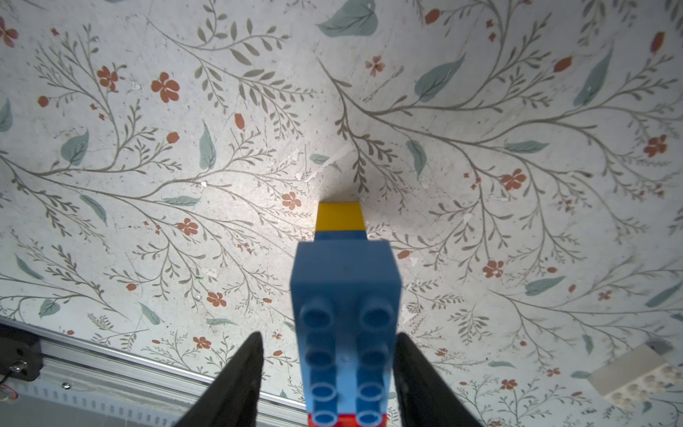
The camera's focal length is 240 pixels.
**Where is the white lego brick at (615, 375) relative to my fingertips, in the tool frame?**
Right: 31.0 centimeters, then down: 18.1 centimeters, then forward: 9.9 centimeters.

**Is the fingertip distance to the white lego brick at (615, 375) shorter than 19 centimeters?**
Nope.

